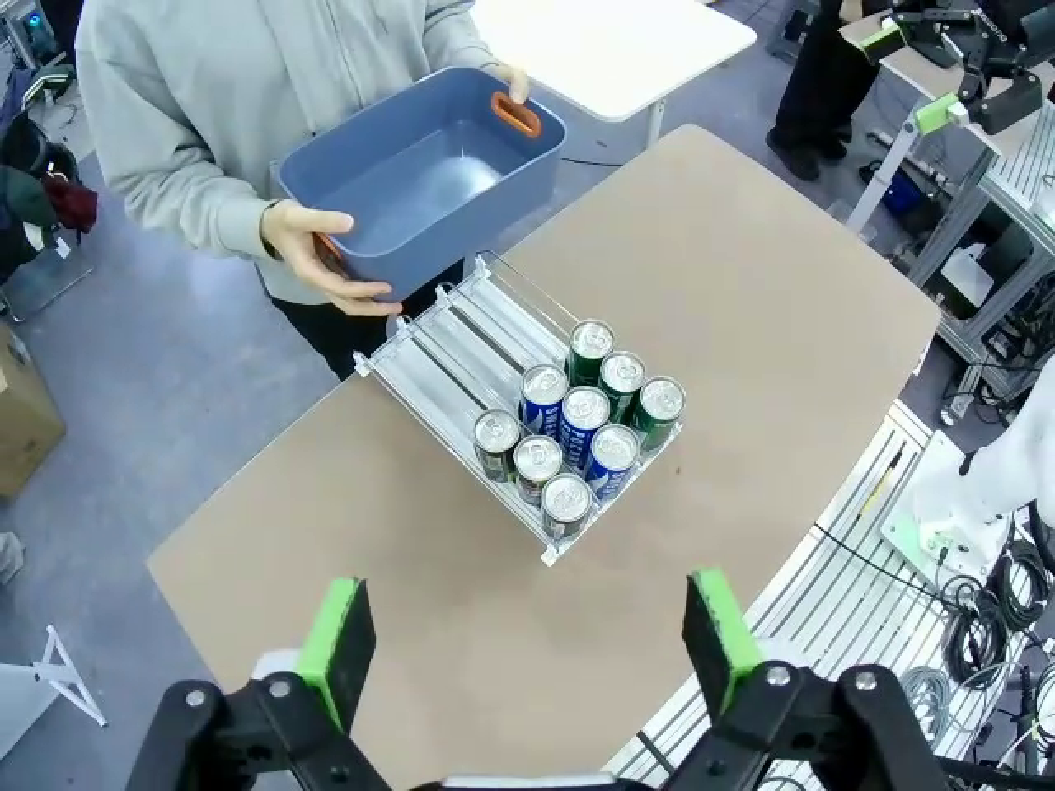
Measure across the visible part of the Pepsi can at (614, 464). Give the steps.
Actual size ≈ 4.5 cm
Opposite edges: (590, 453), (629, 471)
Size in pixels = sqrt((629 - 590)^2 + (471 - 453)^2) = 43 px
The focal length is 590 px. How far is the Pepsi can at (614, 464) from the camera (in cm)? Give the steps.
Distance = focal length * actual size / size in pixels = 590 * 4.5 / 43 = 61.7 cm
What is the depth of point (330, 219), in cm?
50.3
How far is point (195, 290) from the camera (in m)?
1.928
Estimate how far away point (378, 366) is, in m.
0.802
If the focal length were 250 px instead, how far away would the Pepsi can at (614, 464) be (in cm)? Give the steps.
Distance = focal length * actual size / size in pixels = 250 * 4.5 / 43 = 26.2 cm
